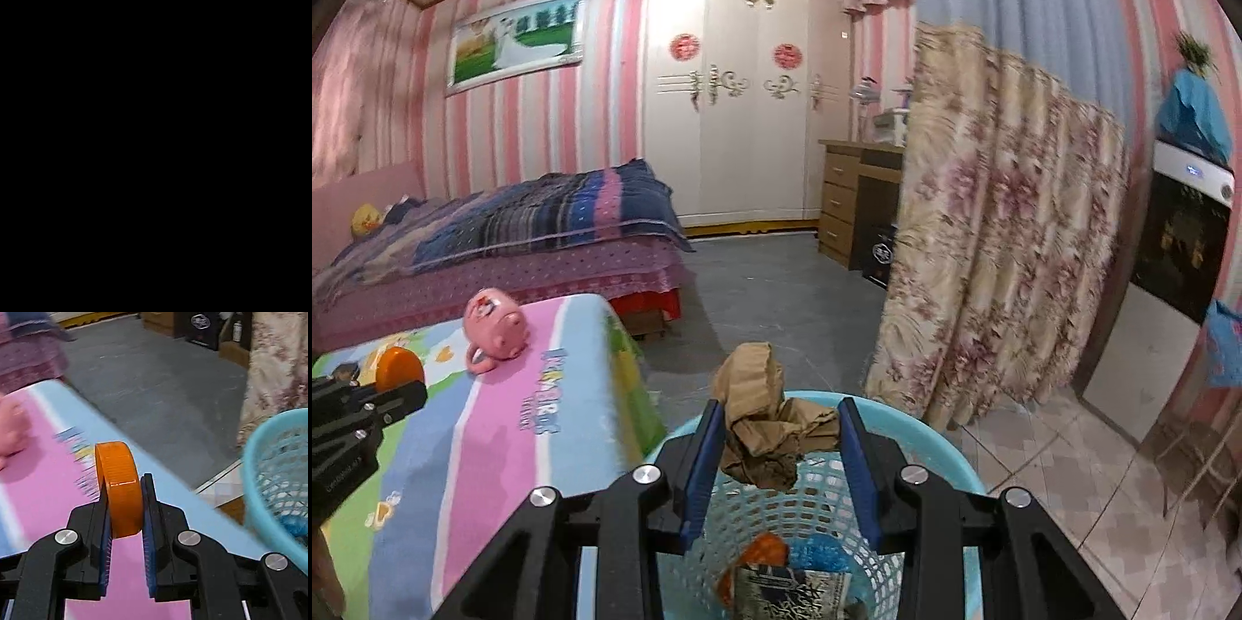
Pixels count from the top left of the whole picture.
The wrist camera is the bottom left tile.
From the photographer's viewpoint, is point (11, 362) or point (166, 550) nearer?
point (166, 550)

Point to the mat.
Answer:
[53, 439]

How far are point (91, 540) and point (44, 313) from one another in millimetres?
1095

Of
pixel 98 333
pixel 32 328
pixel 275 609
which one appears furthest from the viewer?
pixel 98 333

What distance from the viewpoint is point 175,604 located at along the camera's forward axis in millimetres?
196

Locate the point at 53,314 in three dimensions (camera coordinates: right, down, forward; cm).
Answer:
(-86.1, -128.6, 207.4)

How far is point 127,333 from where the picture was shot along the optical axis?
6.678 feet

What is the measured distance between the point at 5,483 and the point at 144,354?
5.320 ft

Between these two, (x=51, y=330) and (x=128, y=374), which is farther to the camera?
(x=128, y=374)

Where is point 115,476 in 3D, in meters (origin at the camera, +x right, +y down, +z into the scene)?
(-0.013, 0.004, 0.096)

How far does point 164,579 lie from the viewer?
0.228ft

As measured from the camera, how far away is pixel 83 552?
3.03 inches

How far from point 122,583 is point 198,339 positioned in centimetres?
187.3

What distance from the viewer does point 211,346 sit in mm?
1737

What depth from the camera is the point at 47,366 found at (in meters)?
0.958

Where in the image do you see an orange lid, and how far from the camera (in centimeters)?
(119, 487), 9.5 centimeters

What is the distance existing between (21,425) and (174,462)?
755 millimetres

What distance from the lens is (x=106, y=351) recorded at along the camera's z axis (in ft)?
5.863

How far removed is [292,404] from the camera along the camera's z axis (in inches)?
33.60
